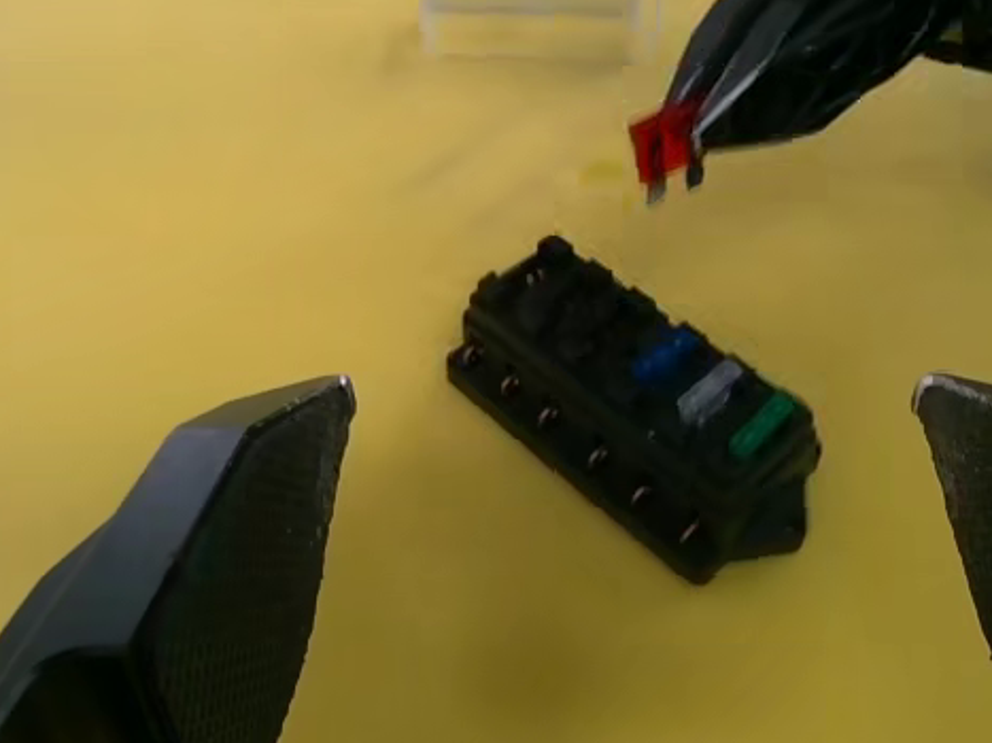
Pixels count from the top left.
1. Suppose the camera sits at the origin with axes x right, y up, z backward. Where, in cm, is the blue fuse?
(2.7, -0.5, -19.1)
